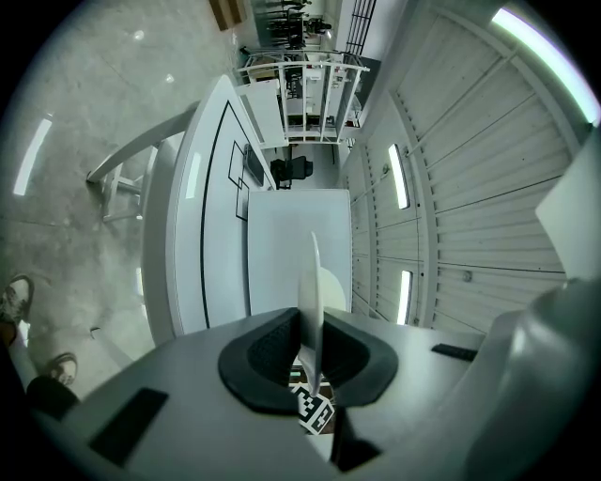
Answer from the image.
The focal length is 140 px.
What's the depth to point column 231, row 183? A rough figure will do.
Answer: Close to 25 cm.
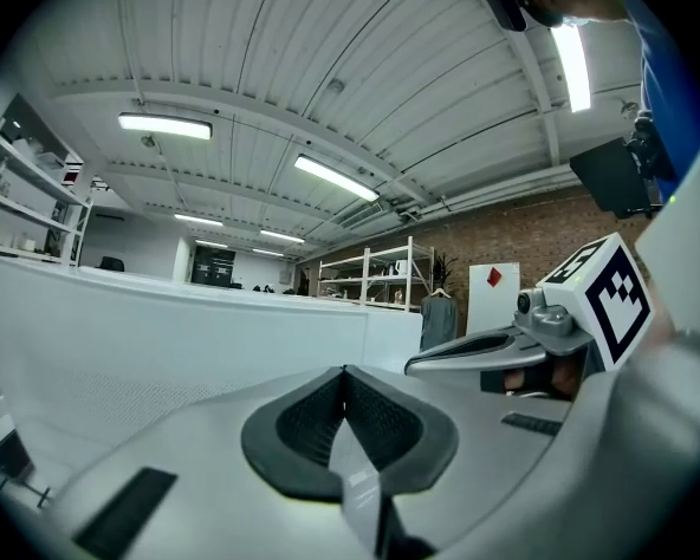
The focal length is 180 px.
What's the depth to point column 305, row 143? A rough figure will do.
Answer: Close to 185 cm.
